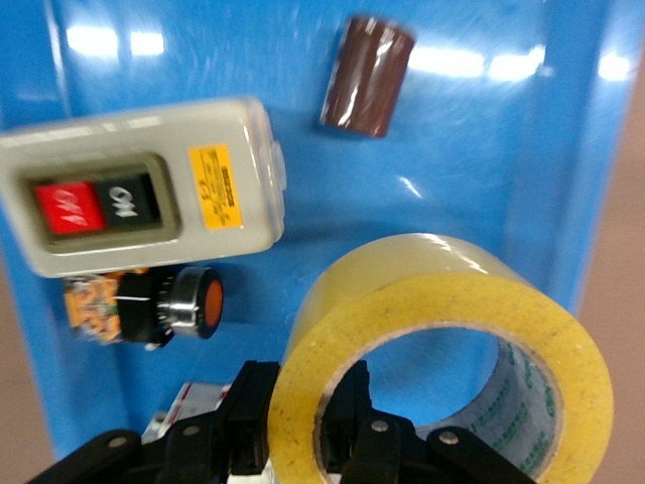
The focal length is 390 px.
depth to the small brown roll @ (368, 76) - 156 mm
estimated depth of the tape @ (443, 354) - 223 mm
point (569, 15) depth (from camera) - 157 mm
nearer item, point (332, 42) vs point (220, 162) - point (220, 162)
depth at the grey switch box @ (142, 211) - 144 mm
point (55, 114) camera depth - 176 mm
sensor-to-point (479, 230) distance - 200 mm
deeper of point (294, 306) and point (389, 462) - point (294, 306)
